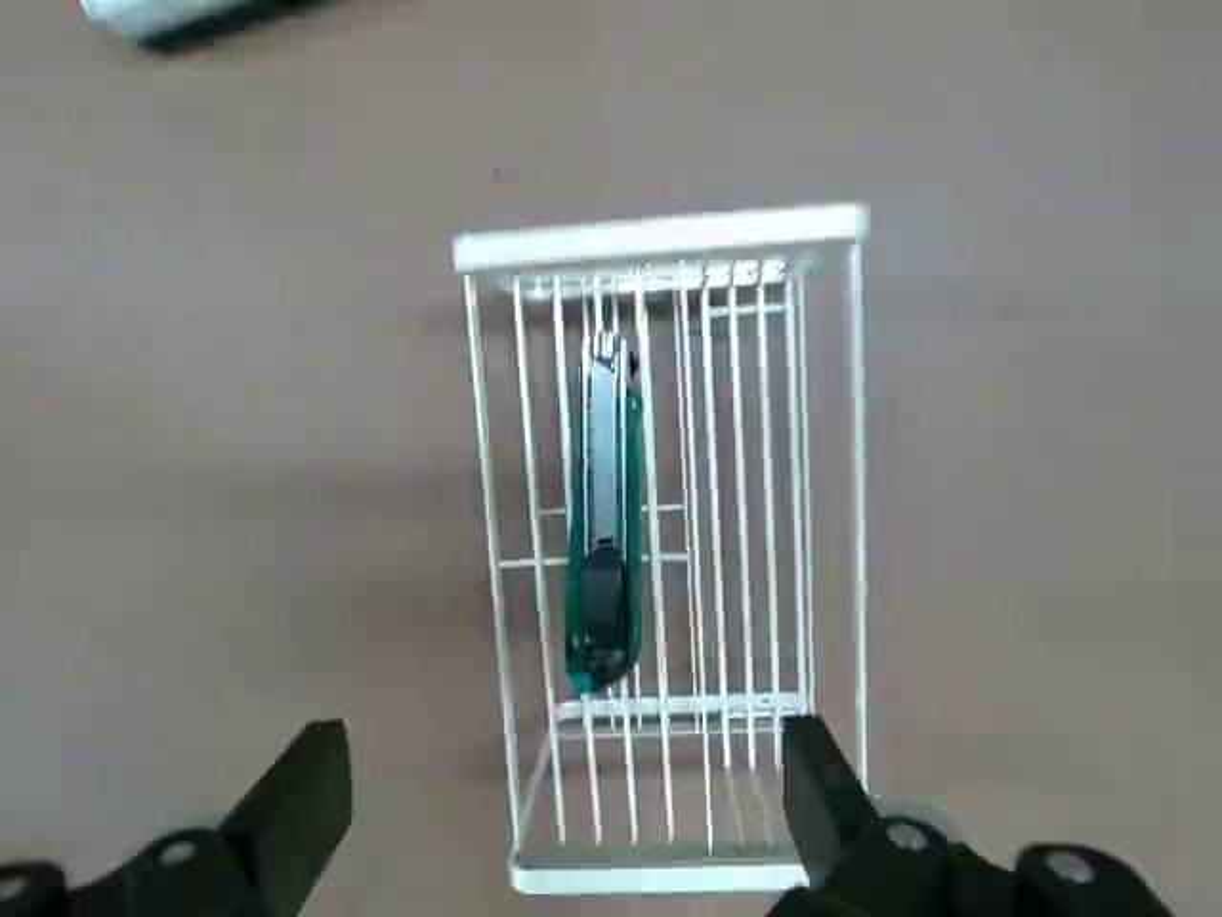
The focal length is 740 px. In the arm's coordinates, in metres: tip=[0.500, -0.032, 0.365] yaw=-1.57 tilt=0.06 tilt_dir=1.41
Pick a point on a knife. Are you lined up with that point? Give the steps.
Knife: at (602, 526)
Going straight down, the gripper lands at: (627, 517)
Error right in the image ≈ -0.013 m
Error up in the image ≈ -0.004 m
Image right, in the arm's axes = (cos(yaw), sin(yaw)) = (cos(-1.57), sin(-1.57)) = (0.001, -1.000)
Image up, in the arm's axes = (-sin(yaw), cos(yaw)) = (1.000, 0.001)
Move = error right · image right + error up · image up = -0.013 · (0.001, -1.000) + (-0.004) · (1.000, 0.001) = (-0.004, 0.013) m
Goal = tip + move = (0.500, -0.032) + (-0.004, 0.013) = (0.496, -0.019) m
Length of the move = √((-0.004)² + 0.013²) = 0.014 m
Lined up (within 0.02 m)? 0.014 < 0.02, so yes
